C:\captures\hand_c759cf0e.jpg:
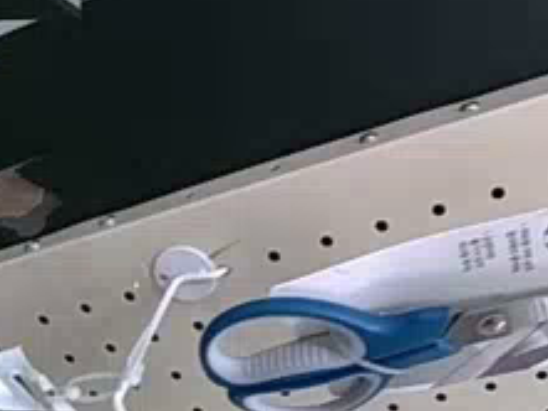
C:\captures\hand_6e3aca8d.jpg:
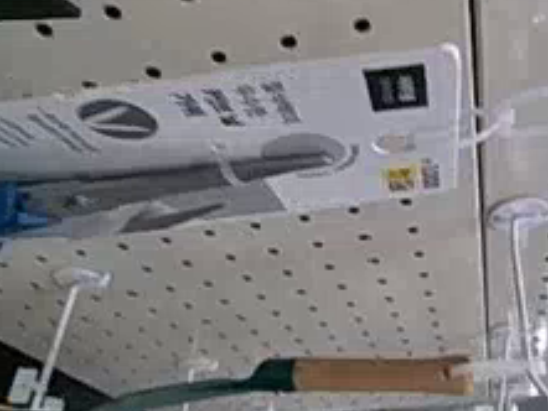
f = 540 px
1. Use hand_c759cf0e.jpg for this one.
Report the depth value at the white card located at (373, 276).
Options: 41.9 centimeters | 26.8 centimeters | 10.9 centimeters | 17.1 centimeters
17.1 centimeters
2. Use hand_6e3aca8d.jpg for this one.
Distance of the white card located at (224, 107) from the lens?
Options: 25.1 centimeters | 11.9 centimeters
11.9 centimeters
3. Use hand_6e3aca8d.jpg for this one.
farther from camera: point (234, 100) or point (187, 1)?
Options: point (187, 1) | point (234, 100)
point (187, 1)
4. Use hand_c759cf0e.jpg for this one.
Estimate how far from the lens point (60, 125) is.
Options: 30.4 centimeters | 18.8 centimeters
30.4 centimeters
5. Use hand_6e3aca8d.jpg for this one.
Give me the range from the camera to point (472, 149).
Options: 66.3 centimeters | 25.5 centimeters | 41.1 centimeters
25.5 centimeters
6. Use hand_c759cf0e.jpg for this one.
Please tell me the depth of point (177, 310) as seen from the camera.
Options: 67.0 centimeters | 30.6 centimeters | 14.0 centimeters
30.6 centimeters
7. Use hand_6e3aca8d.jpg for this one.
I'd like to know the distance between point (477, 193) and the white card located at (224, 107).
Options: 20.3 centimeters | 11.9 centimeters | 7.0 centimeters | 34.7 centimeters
20.3 centimeters
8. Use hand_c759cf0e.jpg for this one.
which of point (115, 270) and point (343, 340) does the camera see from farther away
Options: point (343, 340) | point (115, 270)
point (115, 270)
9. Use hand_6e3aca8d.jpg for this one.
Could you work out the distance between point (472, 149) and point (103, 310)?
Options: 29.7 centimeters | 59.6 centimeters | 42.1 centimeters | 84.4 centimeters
29.7 centimeters
